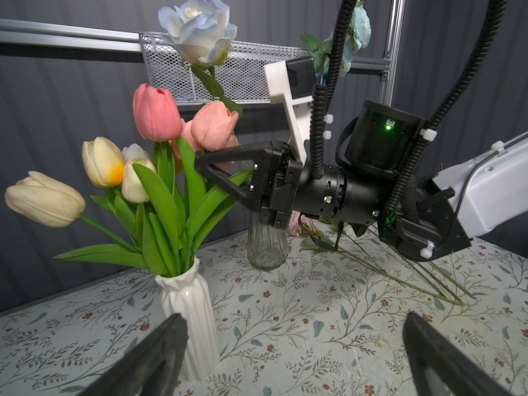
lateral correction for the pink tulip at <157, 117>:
left
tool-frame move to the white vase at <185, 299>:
13.3 cm to the left / 14.2 cm down / 13.0 cm forward
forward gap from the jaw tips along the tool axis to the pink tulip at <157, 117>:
16.6 cm
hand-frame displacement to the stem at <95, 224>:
19.1 cm to the left / 3.1 cm down / 11.9 cm forward
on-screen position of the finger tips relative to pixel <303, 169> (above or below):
below
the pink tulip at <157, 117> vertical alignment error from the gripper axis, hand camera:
5.5 cm up
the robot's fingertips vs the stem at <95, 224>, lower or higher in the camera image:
lower
